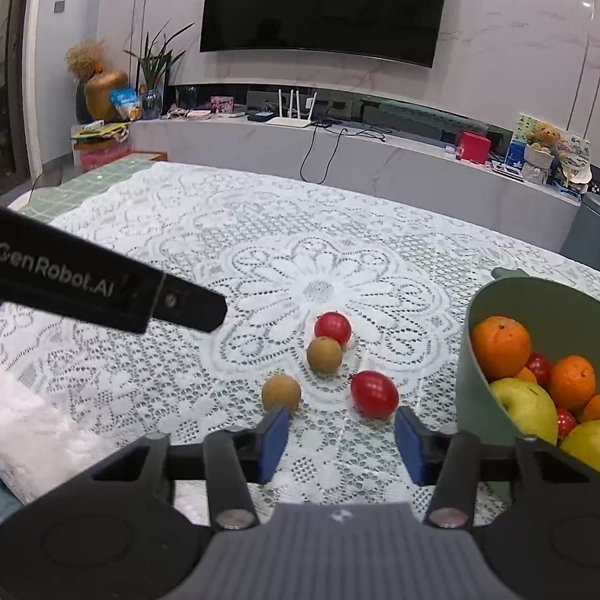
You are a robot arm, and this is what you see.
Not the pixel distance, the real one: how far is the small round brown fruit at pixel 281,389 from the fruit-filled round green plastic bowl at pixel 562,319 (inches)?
9.2in or so.
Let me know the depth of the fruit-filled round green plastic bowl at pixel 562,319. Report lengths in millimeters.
Estimated at 270mm.
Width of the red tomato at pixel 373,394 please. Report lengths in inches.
roughly 1.1in
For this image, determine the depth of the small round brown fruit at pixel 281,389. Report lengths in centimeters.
The small round brown fruit at pixel 281,389 sits about 22.9cm away.
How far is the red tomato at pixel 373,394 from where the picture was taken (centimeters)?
23.3cm.
